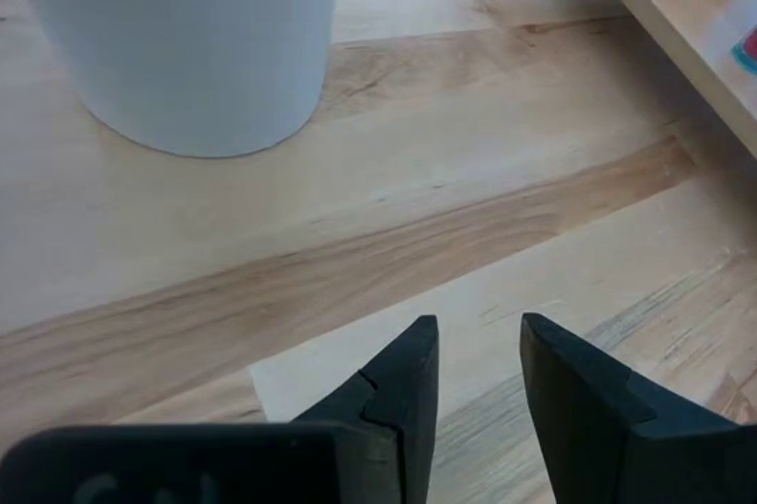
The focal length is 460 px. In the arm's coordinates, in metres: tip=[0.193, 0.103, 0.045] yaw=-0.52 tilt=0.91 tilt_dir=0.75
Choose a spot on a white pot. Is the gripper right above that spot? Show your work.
White pot: at (198, 70)
Where the gripper would land: (412, 384)
Gap right in the picture ≈ -0.080 m
Gap up in the picture ≈ 0.073 m
Picture right, in the arm's axes = (cos(yaw), sin(yaw)) = (cos(-0.52), sin(-0.52)) = (0.868, -0.497)
Picture up, in the arm's axes = (-sin(yaw), cos(yaw)) = (0.497, 0.868)
Move = gap right × picture right + gap up × picture up = -0.080 × (0.868, -0.497) + 0.073 × (0.497, 0.868) = (-0.033, 0.103) m
New position = tip + move = (0.193, 0.103) + (-0.033, 0.103) = (0.160, 0.206) m
Length of the move = √((-0.033)² + 0.103²) = 0.108 m
Lined up (within 0.02 m)? 0.108 ≥ 0.02, so no
